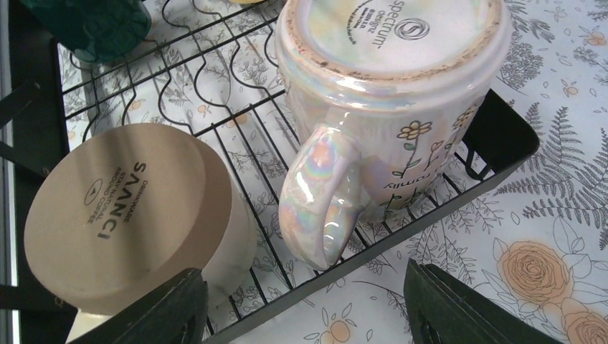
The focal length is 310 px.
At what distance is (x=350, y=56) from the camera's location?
10.5cm

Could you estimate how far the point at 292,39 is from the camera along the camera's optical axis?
0.362 feet

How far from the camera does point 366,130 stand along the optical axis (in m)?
0.11

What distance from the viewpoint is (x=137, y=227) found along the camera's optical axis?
129mm

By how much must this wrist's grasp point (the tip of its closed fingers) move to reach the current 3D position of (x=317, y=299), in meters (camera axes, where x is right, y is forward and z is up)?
(0.006, 0.108, -0.049)

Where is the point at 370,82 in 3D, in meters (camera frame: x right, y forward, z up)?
(0.021, 0.098, 0.029)

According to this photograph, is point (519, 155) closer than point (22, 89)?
Yes

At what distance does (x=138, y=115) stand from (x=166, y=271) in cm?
22.8

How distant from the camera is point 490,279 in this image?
7.71 inches

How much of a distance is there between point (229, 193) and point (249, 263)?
6.7cm

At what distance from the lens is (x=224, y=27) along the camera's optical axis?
33.4cm

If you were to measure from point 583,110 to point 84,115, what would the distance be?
0.45 metres

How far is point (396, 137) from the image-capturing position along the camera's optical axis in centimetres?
11.0

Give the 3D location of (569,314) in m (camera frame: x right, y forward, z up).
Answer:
(0.158, 0.182, -0.084)

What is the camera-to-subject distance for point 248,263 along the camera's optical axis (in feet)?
0.64

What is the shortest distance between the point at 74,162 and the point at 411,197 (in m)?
0.17

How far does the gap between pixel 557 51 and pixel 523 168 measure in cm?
13.0

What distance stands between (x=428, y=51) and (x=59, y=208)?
0.17 metres

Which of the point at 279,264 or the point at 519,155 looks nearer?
the point at 519,155

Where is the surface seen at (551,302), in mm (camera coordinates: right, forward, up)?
(150, 186, -78)

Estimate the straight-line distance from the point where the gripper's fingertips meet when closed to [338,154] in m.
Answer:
0.05

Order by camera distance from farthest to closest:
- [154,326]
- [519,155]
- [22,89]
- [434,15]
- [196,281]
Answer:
[22,89] > [519,155] > [434,15] > [196,281] > [154,326]

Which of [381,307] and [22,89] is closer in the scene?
[381,307]

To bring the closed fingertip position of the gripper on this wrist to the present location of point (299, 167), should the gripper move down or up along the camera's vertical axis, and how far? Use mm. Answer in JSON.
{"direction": "up", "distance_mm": 37}

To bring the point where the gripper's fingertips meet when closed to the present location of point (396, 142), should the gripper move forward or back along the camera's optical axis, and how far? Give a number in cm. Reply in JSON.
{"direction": "forward", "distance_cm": 1.8}

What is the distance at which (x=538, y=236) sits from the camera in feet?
0.67

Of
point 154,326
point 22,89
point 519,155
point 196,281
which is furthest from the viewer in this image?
point 22,89
